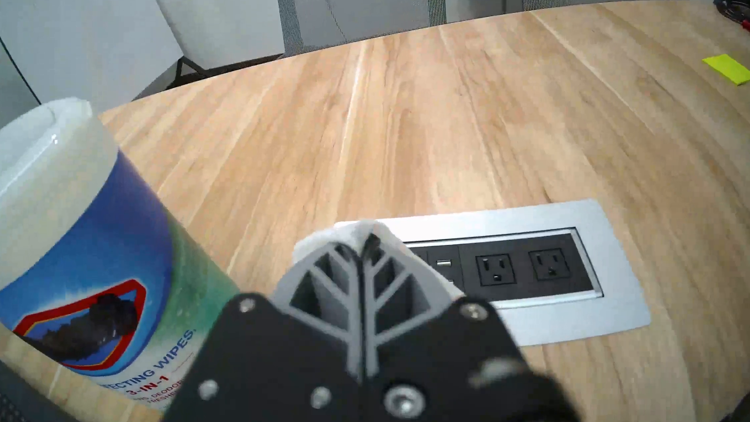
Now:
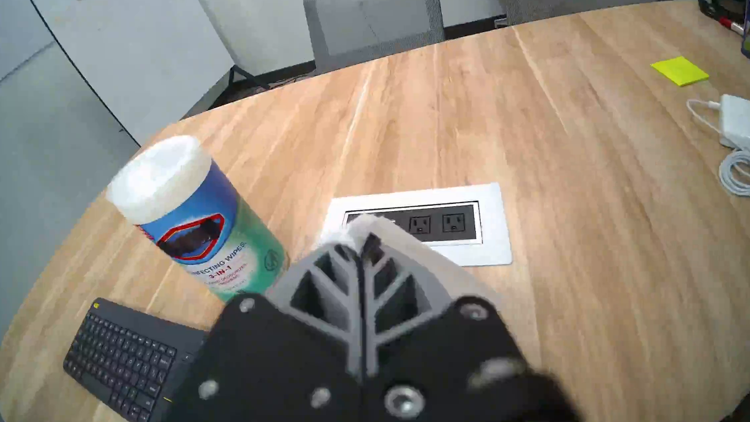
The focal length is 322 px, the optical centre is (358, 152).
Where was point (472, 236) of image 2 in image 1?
[586, 285]
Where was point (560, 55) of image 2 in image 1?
[600, 42]
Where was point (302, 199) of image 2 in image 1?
[284, 222]
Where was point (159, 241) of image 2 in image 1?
[17, 333]
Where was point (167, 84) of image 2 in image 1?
[104, 72]
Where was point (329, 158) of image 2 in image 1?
[320, 159]
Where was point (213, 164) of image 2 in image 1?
[123, 163]
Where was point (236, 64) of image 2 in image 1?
[185, 56]
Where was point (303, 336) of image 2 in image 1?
on the gripper
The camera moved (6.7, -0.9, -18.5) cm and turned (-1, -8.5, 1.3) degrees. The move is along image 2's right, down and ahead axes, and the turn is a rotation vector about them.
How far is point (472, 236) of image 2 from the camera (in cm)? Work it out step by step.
In image 1: (586, 285)
Lens distortion: too large to triangulate
Depth by eye ~ 37.7 cm
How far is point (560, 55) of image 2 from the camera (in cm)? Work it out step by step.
In image 1: (600, 42)
Lens distortion: too large to triangulate
Depth by eye ~ 60.4 cm
